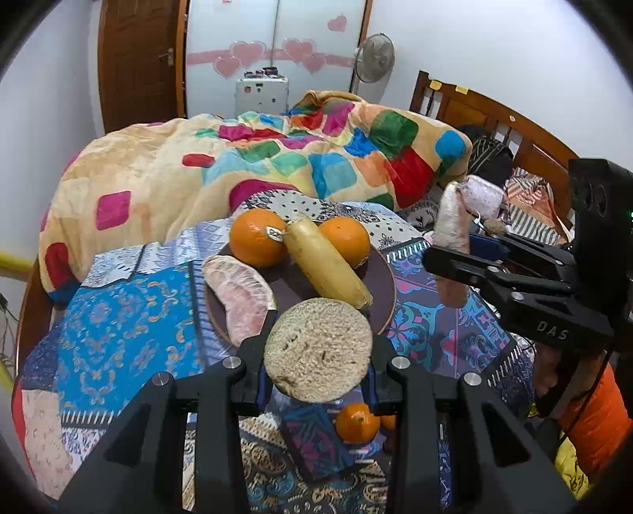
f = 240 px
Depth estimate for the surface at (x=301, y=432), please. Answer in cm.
15.0 centimeters.

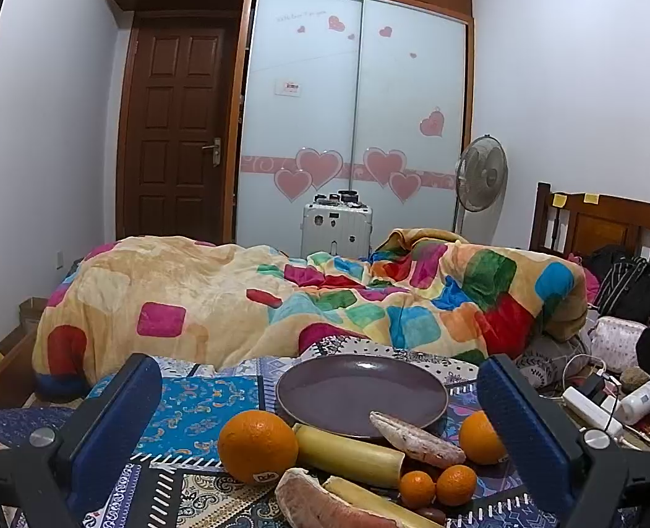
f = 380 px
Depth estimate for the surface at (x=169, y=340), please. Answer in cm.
62.5 centimeters.

